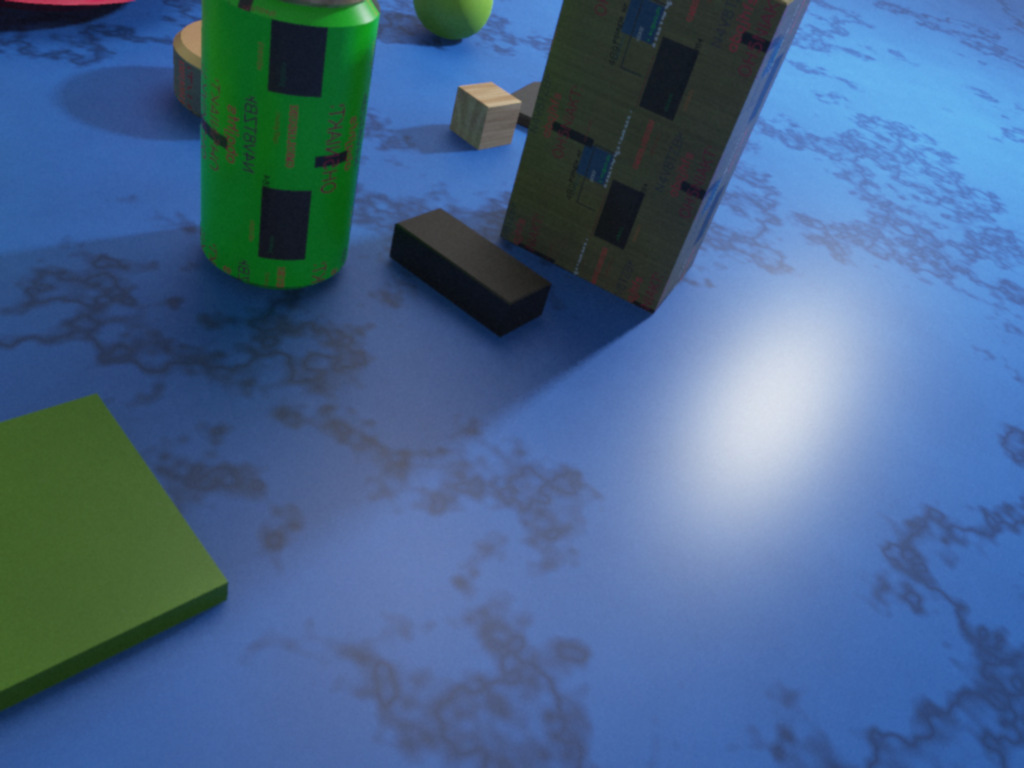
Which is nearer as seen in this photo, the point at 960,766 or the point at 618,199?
the point at 960,766

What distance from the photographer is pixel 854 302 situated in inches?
19.81

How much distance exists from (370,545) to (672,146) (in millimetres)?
228

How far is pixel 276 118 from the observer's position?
1.059 feet

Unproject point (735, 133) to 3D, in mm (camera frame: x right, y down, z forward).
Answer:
(101, -113, 386)

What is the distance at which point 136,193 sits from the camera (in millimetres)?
411

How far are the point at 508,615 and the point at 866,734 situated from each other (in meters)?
0.124

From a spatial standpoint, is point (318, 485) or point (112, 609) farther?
point (318, 485)

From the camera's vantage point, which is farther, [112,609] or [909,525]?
[909,525]

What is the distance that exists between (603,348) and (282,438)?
16.3 centimetres

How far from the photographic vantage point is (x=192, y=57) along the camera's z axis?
0.460m

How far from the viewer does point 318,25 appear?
304mm

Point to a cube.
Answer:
(484, 115)

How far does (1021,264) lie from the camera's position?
60.6 centimetres

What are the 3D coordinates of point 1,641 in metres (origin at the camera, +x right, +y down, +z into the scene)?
(-0.136, 0.068, 0.227)

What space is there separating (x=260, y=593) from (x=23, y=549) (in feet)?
0.224

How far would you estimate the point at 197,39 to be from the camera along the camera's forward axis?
47.4 centimetres

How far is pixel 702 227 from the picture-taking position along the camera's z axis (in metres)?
0.444
